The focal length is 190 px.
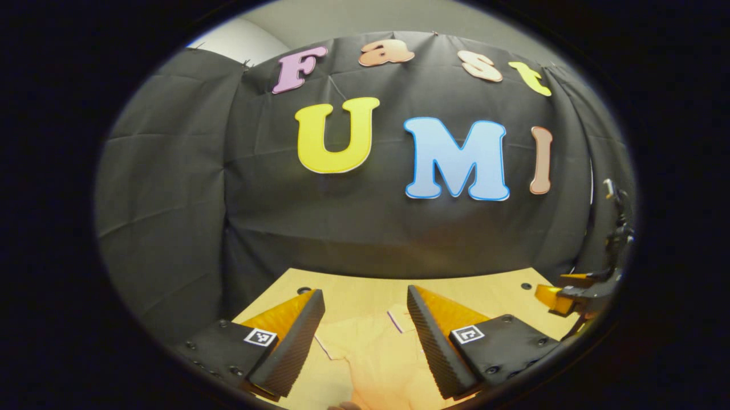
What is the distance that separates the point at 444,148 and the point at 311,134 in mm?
555

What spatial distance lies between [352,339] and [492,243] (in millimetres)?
633

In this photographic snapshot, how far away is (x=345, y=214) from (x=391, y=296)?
0.383m

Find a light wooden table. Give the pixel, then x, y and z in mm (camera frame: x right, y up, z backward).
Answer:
[485, 290], at (394, -304, -446)

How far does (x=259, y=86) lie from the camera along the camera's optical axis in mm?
726

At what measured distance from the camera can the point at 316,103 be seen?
27.85 inches

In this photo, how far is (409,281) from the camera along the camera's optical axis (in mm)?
645

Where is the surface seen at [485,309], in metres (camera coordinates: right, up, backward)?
(0.336, -0.317, -0.350)

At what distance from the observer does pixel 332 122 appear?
69.4 cm

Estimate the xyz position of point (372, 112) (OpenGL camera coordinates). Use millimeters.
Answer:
(33, 475, -684)

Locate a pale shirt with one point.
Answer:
(371,353)

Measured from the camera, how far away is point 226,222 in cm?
73.8

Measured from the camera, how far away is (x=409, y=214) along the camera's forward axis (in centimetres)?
67.8

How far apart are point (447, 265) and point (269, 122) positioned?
1.119 meters

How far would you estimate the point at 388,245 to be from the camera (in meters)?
0.686

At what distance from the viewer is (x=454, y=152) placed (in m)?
0.632
